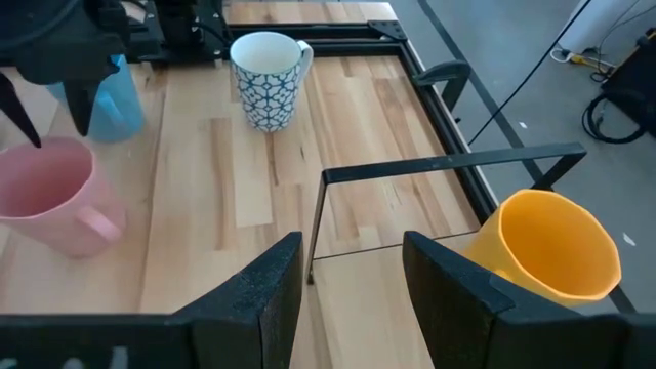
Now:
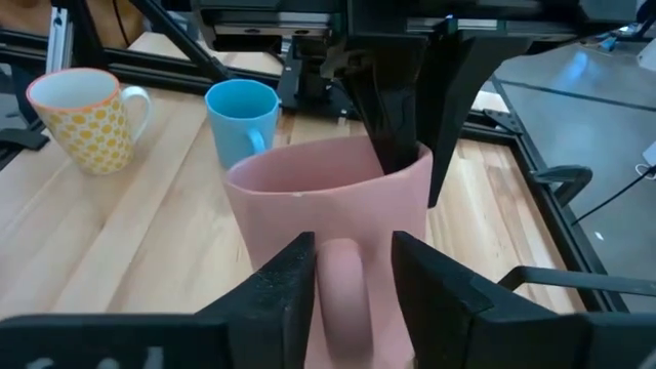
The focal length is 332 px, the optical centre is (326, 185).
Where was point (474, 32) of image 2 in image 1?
out of view
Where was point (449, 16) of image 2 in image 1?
out of view
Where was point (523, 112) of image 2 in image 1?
[444, 18]
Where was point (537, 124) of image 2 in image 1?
[459, 28]
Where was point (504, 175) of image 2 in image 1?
[392, 85]
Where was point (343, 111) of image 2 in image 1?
[217, 52]
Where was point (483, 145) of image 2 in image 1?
[370, 59]
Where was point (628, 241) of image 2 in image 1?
[547, 124]
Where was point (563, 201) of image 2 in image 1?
[451, 99]
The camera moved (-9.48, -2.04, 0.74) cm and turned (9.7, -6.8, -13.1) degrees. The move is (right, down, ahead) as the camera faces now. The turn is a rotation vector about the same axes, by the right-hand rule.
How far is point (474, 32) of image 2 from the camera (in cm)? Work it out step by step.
Match in image 1: out of view, so can't triangulate
Depth by eye ≈ 13.1 cm
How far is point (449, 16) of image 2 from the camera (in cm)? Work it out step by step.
Match in image 1: out of view, so can't triangulate
Depth by eye ≈ 13.7 cm
